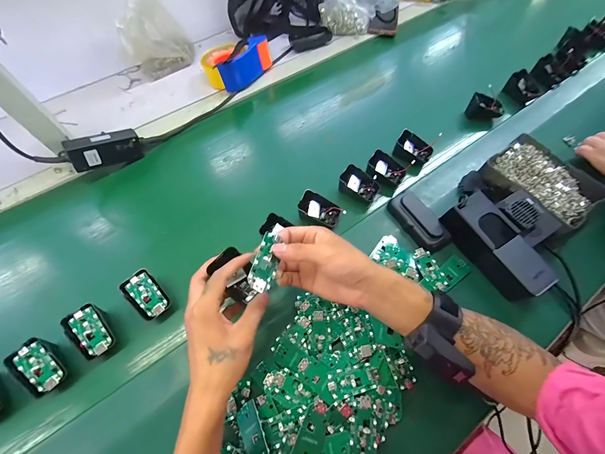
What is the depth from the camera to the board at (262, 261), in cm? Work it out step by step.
Edges: (274, 232), (257, 292)
Real size parallel to the image plane ≈ 6.8 cm
Size in the image = sqrt((274 - 257)^2 + (292 - 232)^2) = 62 px
Focal length ≈ 270 px
Distance = focal length * real size / size in the image = 270 * 6.8 / 62 = 29.6 cm
